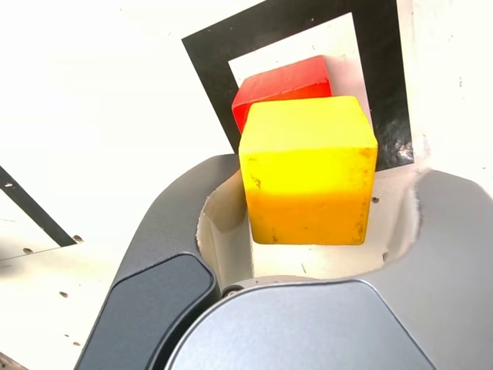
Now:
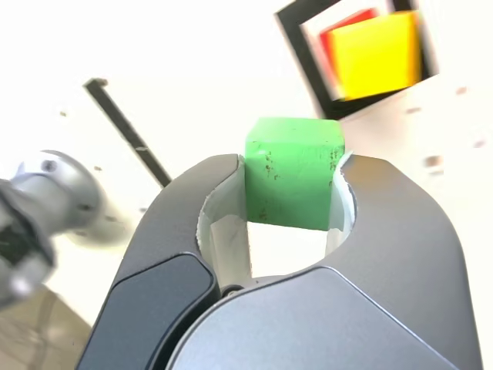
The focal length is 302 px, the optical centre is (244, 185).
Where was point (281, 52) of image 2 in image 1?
[196, 96]
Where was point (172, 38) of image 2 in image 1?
[26, 47]
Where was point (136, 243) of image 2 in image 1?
on the gripper
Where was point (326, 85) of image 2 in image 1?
hidden
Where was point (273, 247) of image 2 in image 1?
hidden
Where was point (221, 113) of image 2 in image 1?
[114, 161]
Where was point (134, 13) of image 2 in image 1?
out of view
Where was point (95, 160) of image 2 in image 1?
out of view
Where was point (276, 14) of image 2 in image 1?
[188, 40]
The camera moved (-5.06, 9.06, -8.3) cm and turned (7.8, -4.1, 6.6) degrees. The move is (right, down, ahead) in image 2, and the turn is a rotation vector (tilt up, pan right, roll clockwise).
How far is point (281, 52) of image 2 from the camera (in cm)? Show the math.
Match in image 1: (196, 96)
Lens distortion: small
Corrected for the turn = (196, 96) rotated by (-7.8, 4.1, -6.6) degrees = (212, 144)
Shift in y = 144 - 52 = 92 px
Pixels from centre = 144 - 185 = -41 px
Depth = (focal length × move down - pixels from centre × move ahead) / shift = (302 × 9.06 - (-41) × (-8.3)) / 92 = (2736.12 - 340.3) / 92 = 2395.82 / 92 = 26.0 cm
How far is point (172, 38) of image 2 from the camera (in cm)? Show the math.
Match in image 1: (26, 47)
Lens distortion: small
Corrected for the turn = (26, 47) rotated by (-7.8, 4.1, -6.6) degrees = (55, 121)
Shift in x = 55 - 172 = -117 px
Pixels from centre = 55 - 244 = -189 px
Depth = (focal length × move right - pixels from centre × move ahead) / shift = (302 × (-5.06) - (-189) × (-8.3)) / (-117) = (-1528.12 - 1568.7) / (-117) = -3096.82 / (-117) = 26.5 cm
